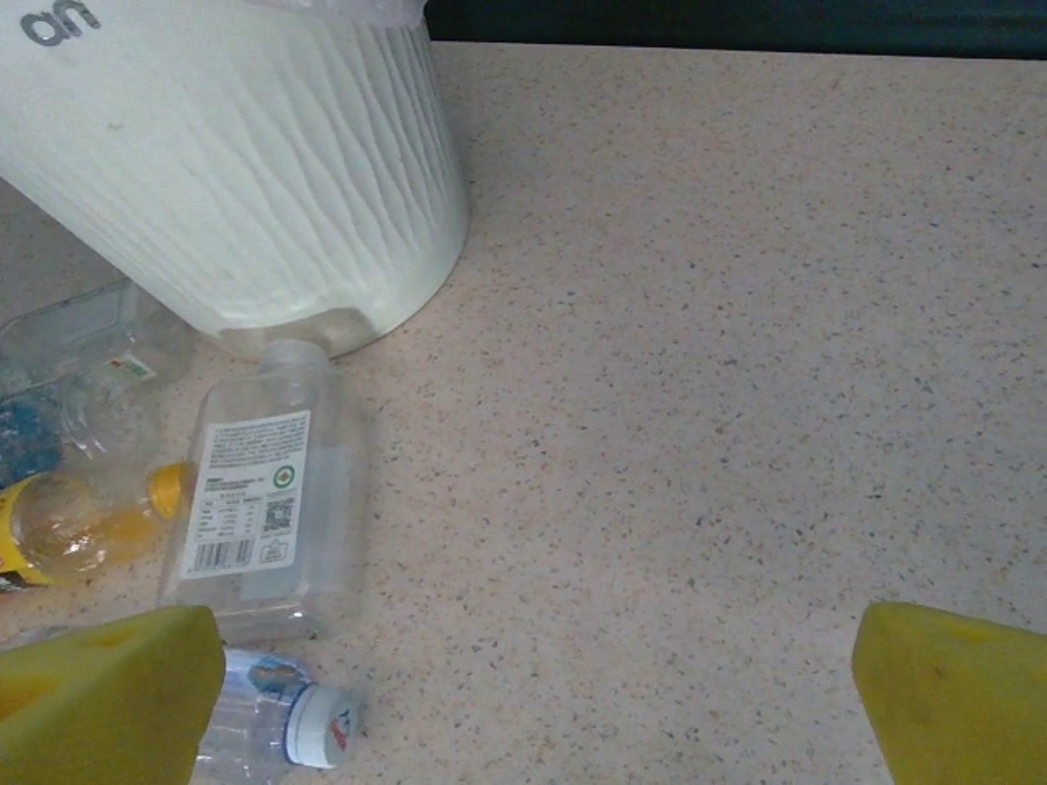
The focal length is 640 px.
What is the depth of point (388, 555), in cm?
34.6
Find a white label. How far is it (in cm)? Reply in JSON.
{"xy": [246, 514], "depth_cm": 31.7}
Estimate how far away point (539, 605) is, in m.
0.319
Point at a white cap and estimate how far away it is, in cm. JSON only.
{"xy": [324, 715], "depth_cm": 27.3}
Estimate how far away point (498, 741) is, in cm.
29.3
